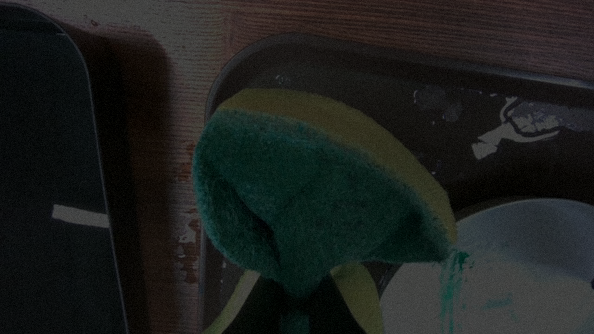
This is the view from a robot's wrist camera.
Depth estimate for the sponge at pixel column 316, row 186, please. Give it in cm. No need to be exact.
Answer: 7
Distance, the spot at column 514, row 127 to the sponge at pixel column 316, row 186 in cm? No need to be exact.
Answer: 17
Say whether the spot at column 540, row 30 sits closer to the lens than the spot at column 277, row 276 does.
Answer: no
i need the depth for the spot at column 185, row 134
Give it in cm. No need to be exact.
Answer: 18
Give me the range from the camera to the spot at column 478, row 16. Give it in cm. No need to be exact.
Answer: 16
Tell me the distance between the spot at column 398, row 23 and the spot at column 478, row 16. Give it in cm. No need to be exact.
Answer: 4
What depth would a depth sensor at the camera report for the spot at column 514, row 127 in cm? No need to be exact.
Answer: 18
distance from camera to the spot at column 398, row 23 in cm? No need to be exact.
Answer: 16
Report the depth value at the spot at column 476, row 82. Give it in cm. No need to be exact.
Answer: 17
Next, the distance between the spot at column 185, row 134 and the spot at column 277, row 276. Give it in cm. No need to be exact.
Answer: 13
